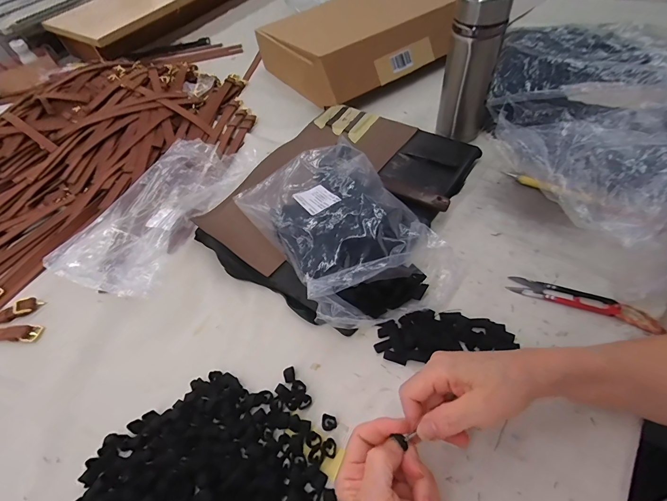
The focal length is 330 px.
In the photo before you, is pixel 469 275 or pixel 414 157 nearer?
pixel 469 275

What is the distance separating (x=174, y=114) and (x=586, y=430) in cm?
76.1

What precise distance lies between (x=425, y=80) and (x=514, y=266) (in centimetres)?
42.6

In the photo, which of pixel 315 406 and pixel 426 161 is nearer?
pixel 315 406

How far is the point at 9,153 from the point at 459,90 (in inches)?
31.89

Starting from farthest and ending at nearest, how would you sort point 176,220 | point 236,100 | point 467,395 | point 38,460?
point 236,100, point 176,220, point 38,460, point 467,395

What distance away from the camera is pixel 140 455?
1.042 feet

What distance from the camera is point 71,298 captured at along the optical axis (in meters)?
0.441

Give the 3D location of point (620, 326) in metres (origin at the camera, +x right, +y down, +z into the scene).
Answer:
(0.297, 0.078, 0.343)

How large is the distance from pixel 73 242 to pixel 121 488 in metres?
0.325

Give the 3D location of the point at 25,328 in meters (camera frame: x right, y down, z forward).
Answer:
(-0.386, 0.098, 0.416)

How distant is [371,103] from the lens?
613 mm

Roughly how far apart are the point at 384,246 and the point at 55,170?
0.608 meters

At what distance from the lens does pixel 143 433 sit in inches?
12.99

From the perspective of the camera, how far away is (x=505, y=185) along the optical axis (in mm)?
486

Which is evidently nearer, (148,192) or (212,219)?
(212,219)

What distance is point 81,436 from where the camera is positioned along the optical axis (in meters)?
0.340

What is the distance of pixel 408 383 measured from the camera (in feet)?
0.875

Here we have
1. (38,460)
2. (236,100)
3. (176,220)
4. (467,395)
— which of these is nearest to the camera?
(467,395)

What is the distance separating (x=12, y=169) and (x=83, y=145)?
14.0cm

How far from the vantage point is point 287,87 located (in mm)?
741

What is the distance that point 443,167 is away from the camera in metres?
0.485

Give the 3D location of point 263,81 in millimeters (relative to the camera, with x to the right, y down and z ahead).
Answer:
(-162, -389, 765)
